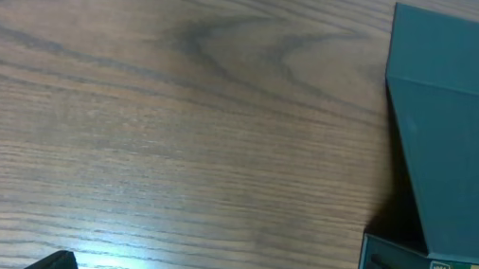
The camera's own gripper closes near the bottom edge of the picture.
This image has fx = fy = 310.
the lid @ (452, 74) left/right of gripper - Right.
jaw tips to the lid @ (452, 74) forward along the gripper's axis - 10 inches.
